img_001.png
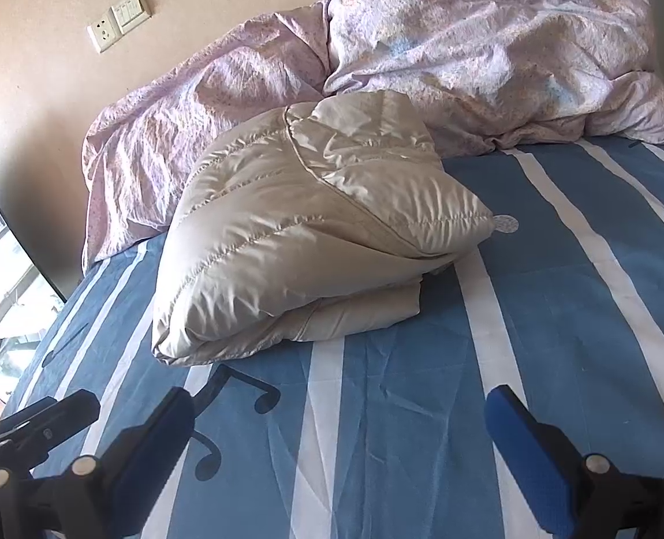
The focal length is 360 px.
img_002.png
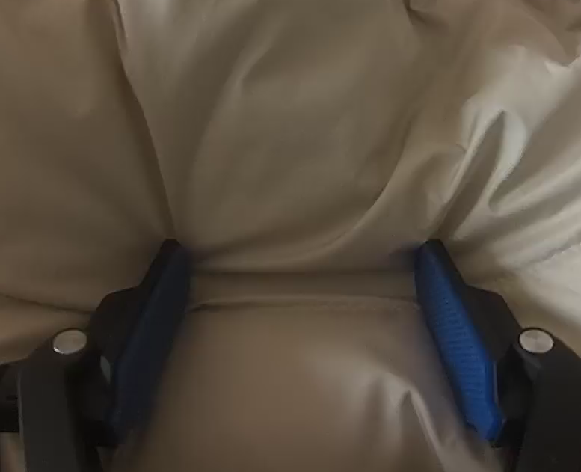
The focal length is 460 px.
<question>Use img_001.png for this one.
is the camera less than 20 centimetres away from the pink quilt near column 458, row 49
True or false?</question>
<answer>false</answer>
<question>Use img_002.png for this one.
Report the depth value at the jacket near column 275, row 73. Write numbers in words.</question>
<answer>nine centimetres</answer>
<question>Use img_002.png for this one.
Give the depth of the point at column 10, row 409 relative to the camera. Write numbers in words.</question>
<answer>six centimetres</answer>
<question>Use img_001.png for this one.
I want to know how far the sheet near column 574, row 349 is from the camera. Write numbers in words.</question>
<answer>twenty-one centimetres</answer>
